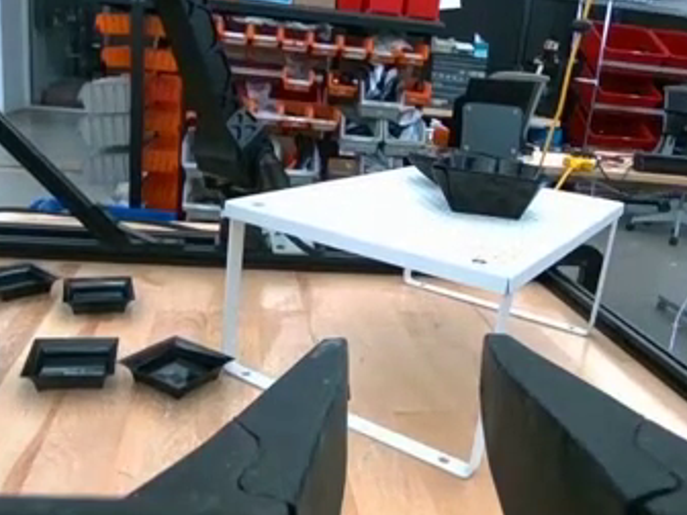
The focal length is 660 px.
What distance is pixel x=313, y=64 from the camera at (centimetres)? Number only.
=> 222.0
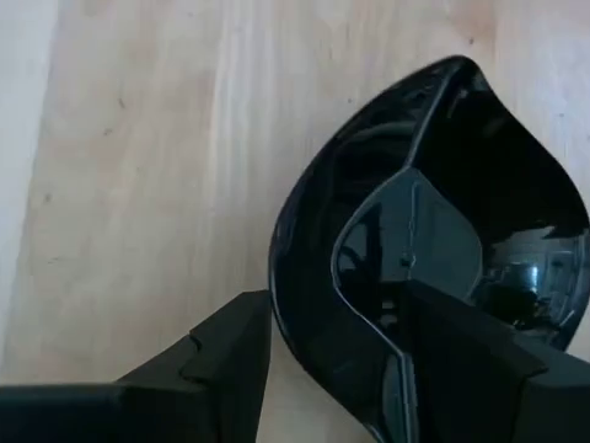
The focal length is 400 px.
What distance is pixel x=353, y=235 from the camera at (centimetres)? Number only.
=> 9.7
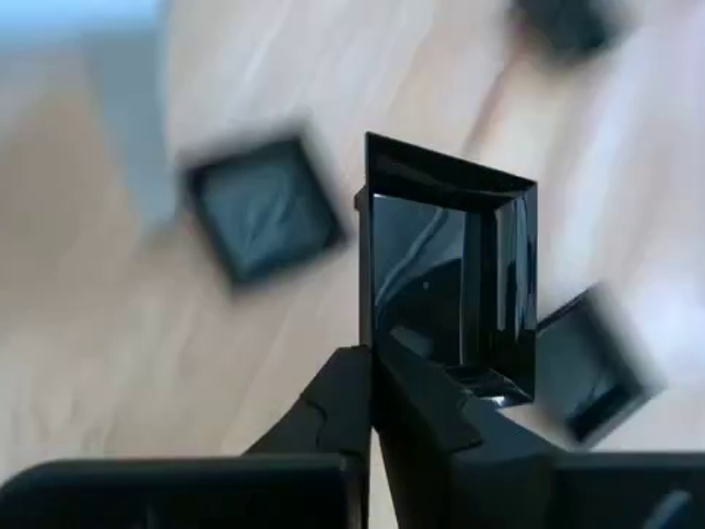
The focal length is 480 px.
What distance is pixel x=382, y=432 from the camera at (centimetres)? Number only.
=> 9.0
